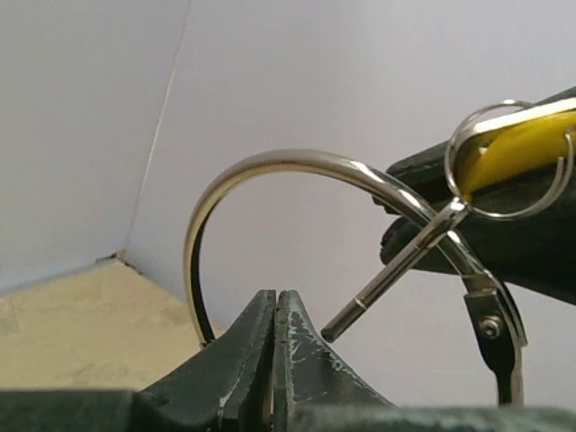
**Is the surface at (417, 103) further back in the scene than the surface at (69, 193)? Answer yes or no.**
No.

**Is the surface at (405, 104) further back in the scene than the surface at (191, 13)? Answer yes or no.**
No.

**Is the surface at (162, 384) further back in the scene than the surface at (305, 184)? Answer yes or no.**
No.

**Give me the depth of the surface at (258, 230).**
74.7 cm.

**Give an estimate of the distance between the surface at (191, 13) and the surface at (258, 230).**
32.8 cm.

